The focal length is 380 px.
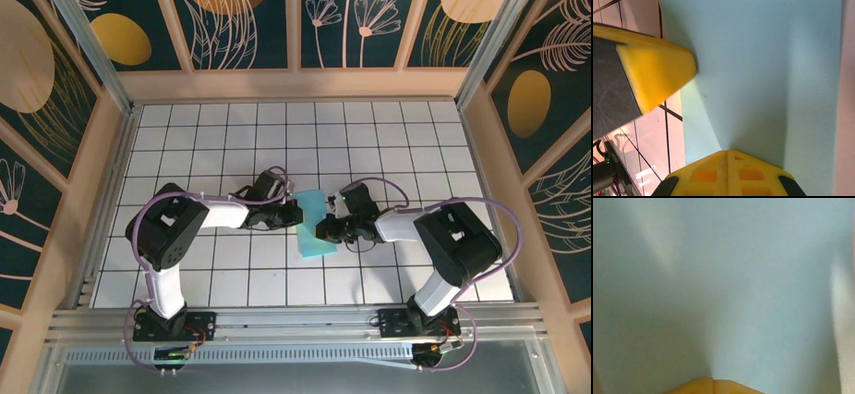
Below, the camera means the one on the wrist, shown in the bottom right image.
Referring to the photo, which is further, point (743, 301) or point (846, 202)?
point (846, 202)

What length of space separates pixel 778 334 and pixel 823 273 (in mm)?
28

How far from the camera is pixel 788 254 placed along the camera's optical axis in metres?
0.110

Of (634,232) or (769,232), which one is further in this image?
(769,232)

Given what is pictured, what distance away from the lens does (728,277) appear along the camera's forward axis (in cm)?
9.5

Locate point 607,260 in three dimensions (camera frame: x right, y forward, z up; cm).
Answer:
(-2.3, 7.1, 0.7)

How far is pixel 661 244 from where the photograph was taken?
0.079 meters

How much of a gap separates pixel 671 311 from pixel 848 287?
7.8 cm

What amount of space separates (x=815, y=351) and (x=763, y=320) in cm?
3.2

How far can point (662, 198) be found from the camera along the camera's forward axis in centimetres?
7.7

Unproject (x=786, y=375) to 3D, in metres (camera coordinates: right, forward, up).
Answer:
(0.019, 0.121, -0.025)

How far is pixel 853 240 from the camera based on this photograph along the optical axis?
0.441ft

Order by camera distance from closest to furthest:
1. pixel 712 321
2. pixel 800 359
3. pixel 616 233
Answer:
pixel 616 233 < pixel 712 321 < pixel 800 359

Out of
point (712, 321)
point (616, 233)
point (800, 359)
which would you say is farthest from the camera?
point (800, 359)

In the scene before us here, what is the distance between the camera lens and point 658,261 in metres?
0.080

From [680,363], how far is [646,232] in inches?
1.27

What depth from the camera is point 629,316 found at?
3.05 inches

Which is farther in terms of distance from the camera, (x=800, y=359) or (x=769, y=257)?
(x=800, y=359)

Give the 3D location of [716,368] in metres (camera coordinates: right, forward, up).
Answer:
(-0.002, 0.098, -0.019)

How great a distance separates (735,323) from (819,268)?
39 millimetres

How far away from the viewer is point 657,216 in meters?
0.077

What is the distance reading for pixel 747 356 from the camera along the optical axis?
0.106 m

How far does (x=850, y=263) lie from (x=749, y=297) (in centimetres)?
5.3
